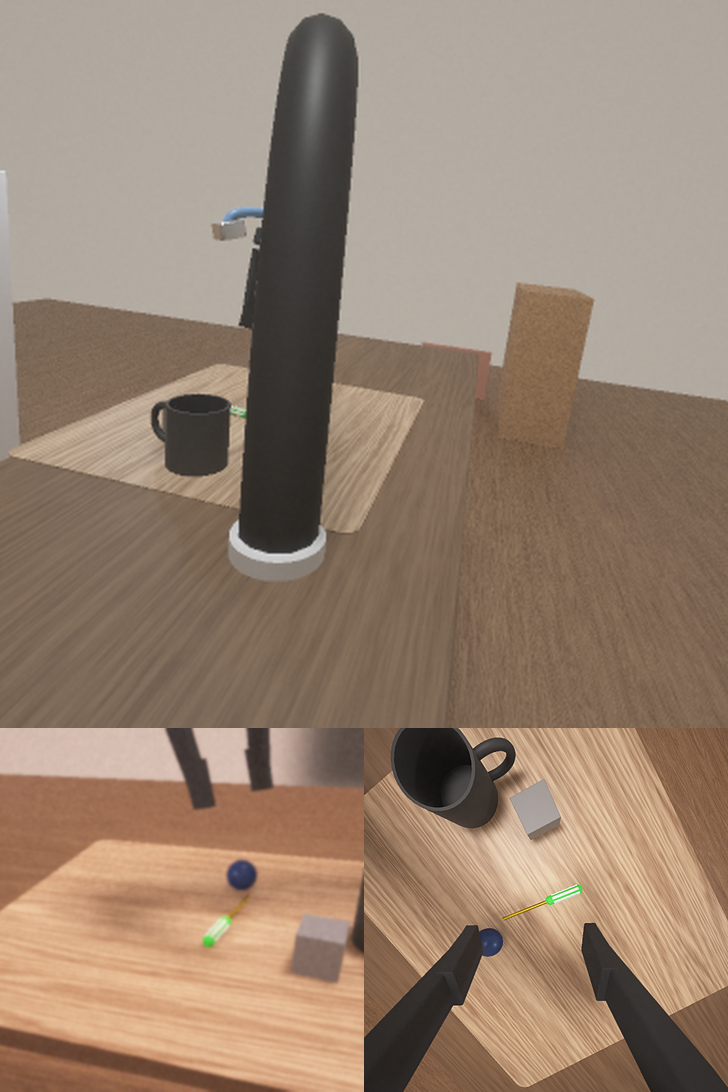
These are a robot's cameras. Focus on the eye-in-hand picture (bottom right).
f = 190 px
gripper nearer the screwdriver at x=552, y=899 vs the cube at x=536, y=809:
The screwdriver.
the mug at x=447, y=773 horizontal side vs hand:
Left.
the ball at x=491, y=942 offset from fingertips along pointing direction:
9.0 centimeters.
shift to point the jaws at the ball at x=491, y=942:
5.9 centimeters to the left / 7.2 centimeters down.
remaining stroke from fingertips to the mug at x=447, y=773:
18.0 centimeters.
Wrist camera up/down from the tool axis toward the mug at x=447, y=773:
Up.
